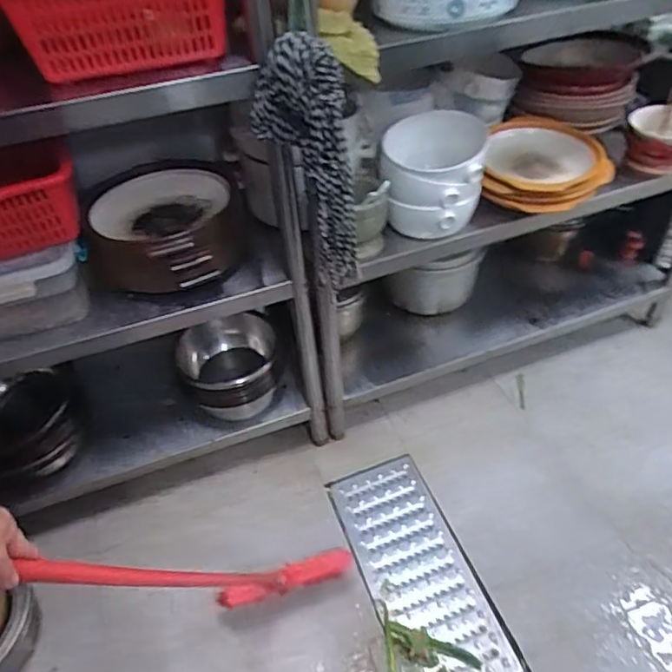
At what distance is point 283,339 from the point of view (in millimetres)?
1461

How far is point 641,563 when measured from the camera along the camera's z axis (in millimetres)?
1348

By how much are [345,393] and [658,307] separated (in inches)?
47.77

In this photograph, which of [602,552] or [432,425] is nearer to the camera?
[602,552]

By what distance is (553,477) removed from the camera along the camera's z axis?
1.531m

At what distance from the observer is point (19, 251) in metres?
1.003

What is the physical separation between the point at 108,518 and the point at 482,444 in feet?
3.469

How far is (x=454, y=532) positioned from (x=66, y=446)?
993mm

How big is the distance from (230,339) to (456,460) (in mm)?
722

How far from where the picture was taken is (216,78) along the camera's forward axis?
896 mm

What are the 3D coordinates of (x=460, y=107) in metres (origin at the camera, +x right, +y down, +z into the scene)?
(0.300, -0.551, 1.343)

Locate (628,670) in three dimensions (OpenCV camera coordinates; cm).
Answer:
(62.6, 71.7, 119.5)

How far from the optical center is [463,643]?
1256 millimetres

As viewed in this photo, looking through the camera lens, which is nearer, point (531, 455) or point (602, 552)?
point (602, 552)

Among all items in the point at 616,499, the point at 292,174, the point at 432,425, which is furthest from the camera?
the point at 432,425

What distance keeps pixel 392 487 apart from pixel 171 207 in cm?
93.6

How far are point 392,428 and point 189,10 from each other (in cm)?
119.0

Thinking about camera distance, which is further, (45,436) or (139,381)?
(139,381)

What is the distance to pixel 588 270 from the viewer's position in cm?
184.8

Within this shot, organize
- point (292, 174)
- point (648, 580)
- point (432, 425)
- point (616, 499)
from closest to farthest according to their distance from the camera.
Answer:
point (292, 174), point (648, 580), point (616, 499), point (432, 425)

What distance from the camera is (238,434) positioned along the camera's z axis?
1488 mm

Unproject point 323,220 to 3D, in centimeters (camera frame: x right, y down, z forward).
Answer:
(-2.3, -20.7, 100.3)

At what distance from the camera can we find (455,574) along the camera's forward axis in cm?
136.5
